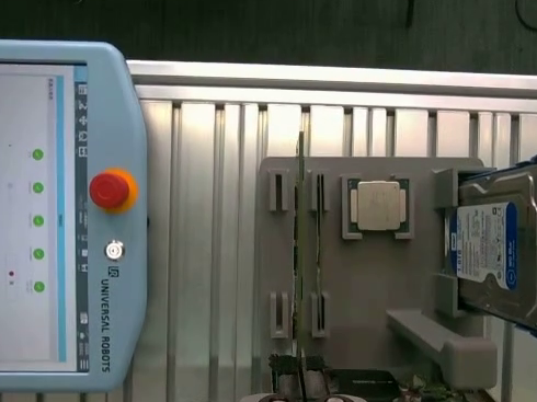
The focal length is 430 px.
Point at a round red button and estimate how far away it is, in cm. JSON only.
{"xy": [109, 190], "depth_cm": 33.9}
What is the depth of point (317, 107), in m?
0.402
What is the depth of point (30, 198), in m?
0.362
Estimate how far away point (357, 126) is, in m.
0.403
